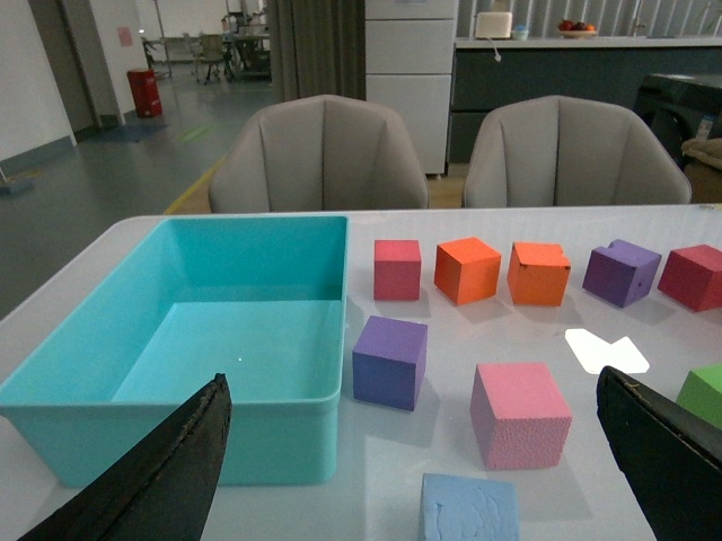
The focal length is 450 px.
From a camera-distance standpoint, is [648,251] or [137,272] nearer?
[137,272]

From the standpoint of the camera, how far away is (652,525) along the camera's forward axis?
0.278 feet

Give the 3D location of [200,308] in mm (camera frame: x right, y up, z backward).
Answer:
(-204, -39, -572)

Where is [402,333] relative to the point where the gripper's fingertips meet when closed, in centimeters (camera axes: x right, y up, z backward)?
(3.0, -3.0, -31.9)

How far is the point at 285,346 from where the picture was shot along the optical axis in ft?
1.655

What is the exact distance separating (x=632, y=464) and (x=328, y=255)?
51.6cm

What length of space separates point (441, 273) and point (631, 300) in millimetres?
238

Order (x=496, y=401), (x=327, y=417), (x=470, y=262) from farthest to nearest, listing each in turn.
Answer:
(x=470, y=262) → (x=496, y=401) → (x=327, y=417)

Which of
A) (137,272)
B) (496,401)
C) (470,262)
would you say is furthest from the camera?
(470,262)

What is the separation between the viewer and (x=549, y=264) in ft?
1.769

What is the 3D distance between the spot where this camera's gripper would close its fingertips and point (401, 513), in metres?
0.283

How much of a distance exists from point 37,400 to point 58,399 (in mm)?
22

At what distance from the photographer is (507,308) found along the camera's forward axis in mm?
569

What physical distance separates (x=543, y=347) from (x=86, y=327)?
1.515 feet

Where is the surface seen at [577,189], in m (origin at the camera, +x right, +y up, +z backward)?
(0.524, 0.212, -1.086)

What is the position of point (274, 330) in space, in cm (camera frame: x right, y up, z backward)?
(-10.1, -6.3, -53.1)

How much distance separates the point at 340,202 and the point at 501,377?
0.776 meters

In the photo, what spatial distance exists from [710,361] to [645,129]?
0.753 m

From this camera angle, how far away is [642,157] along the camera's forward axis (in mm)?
1010

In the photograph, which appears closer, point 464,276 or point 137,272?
point 137,272

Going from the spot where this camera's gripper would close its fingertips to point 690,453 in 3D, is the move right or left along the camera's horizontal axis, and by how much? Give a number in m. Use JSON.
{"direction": "right", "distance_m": 0.046}

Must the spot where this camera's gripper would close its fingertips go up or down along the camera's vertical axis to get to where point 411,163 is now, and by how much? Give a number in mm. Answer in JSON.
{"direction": "up", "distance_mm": 269}

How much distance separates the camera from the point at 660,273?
62.1 cm

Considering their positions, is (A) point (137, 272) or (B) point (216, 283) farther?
(B) point (216, 283)

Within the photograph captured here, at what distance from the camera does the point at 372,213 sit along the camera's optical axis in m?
0.849

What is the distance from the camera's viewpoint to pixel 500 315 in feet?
1.830

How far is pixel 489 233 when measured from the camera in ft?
2.519
